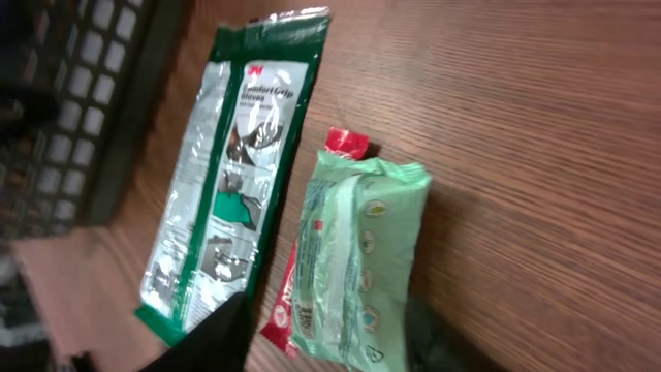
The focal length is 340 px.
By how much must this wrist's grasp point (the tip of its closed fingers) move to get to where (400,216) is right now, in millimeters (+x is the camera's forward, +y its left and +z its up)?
(73, -37, 19)

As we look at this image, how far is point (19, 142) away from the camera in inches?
12.30

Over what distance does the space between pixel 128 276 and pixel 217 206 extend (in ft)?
0.607

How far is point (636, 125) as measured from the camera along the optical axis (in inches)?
5.69

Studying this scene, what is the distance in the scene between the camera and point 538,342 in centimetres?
15.3

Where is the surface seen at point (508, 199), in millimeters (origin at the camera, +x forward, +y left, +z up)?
(169, -92, -7)

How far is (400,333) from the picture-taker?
0.541 ft

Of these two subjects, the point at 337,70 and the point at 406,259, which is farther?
the point at 337,70

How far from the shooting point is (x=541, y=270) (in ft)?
0.514

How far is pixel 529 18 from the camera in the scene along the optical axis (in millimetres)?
175

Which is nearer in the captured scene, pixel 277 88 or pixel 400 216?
pixel 400 216

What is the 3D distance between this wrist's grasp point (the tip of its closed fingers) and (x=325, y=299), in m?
0.090

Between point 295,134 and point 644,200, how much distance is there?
0.198m

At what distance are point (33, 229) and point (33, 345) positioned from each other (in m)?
2.241

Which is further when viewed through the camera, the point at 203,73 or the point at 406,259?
the point at 203,73

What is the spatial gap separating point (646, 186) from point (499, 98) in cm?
7.4

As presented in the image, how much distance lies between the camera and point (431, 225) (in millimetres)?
189

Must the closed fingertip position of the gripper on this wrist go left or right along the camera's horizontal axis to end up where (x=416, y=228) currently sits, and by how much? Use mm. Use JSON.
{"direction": "right", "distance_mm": 47}

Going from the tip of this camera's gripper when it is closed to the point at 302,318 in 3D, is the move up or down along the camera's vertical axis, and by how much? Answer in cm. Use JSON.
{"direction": "down", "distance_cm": 4.1}

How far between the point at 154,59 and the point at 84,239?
26.3 cm

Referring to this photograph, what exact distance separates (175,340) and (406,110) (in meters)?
0.266

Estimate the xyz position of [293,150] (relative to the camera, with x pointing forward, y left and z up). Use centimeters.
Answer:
(25.4, 2.5, 2.6)

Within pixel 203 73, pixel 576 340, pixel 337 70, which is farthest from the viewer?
pixel 203 73

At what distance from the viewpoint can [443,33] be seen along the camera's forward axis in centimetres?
20.1

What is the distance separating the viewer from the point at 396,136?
0.209m

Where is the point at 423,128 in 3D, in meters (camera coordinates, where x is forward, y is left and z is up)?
(0.200, -0.058, 0.034)

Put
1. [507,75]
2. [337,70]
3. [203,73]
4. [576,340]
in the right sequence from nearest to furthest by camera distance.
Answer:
1. [576,340]
2. [507,75]
3. [337,70]
4. [203,73]
